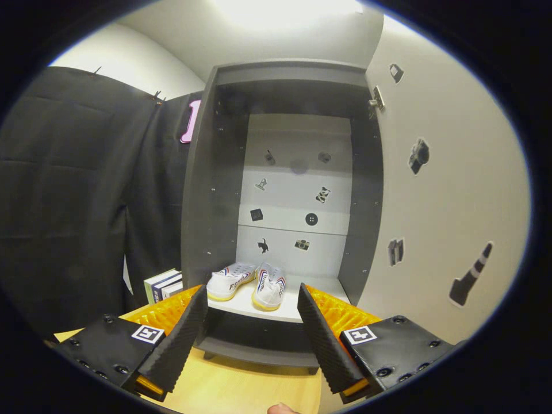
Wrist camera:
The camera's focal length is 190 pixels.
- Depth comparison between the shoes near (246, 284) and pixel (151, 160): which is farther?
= pixel (151, 160)
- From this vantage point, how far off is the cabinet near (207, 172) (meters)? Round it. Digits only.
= 0.37
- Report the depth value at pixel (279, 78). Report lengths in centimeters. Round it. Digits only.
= 32
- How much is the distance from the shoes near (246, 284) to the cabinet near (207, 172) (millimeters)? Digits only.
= 330
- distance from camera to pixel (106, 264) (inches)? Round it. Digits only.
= 24
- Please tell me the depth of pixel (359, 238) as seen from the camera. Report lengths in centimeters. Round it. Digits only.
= 43
